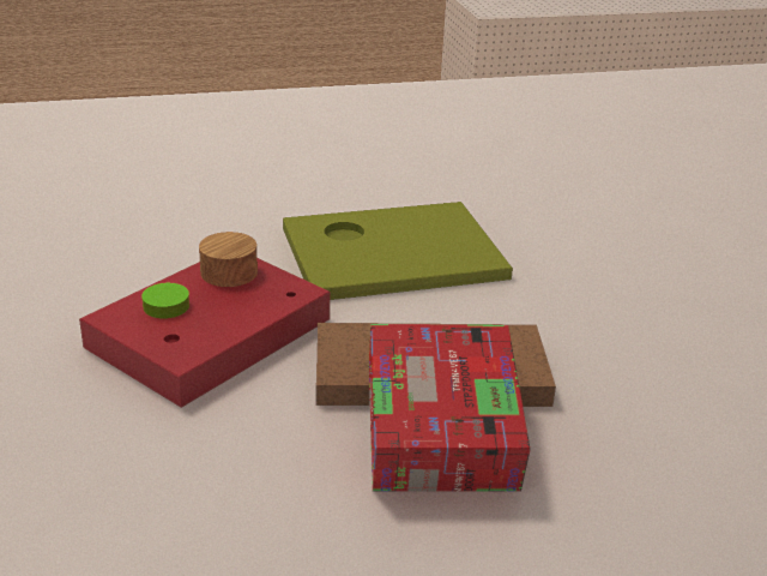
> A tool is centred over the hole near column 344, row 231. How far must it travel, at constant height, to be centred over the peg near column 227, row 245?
around 10 cm
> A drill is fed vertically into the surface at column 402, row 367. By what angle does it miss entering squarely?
around 11°
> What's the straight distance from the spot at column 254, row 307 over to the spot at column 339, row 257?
around 9 cm
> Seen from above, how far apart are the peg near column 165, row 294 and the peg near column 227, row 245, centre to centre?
around 5 cm
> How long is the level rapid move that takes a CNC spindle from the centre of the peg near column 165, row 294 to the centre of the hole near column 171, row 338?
around 3 cm
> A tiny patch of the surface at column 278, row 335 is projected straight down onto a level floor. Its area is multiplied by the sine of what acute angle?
around 0°
